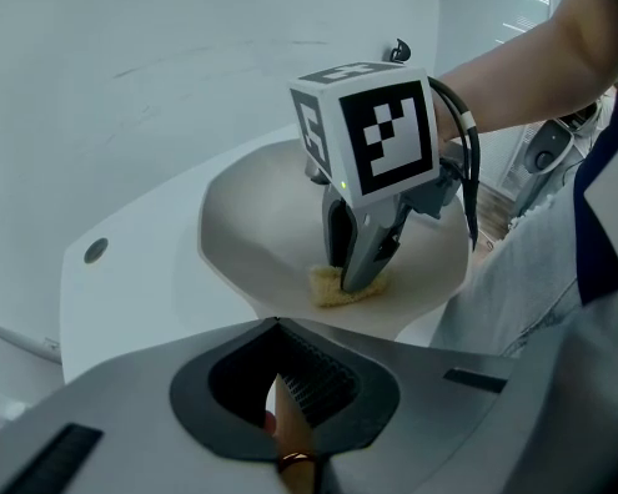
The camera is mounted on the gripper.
Question: i need the depth for the spot at (245, 220)
Answer: 25.7 cm

Question: i need the depth for the spot at (180, 278)
Answer: 23.5 cm

Question: i need the depth for the spot at (316, 95)
Answer: 7.4 cm

Question: i need the depth for the spot at (169, 105)
Answer: 40.1 cm

